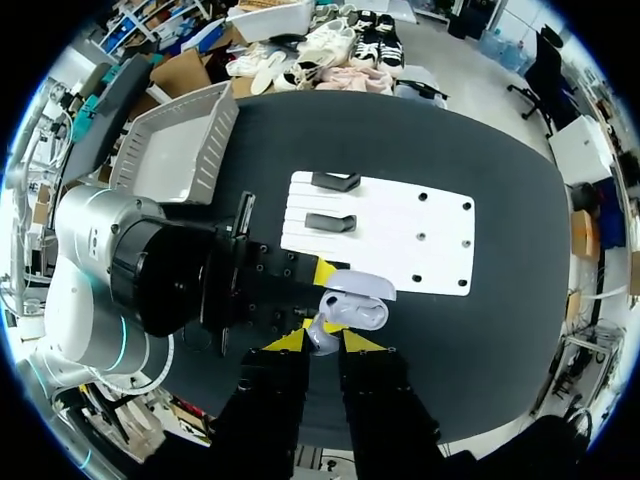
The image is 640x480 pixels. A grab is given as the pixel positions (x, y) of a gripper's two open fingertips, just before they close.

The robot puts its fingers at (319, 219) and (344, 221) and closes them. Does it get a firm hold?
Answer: No

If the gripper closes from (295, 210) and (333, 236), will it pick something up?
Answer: No

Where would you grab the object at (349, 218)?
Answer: [[337, 208], [337, 242]]

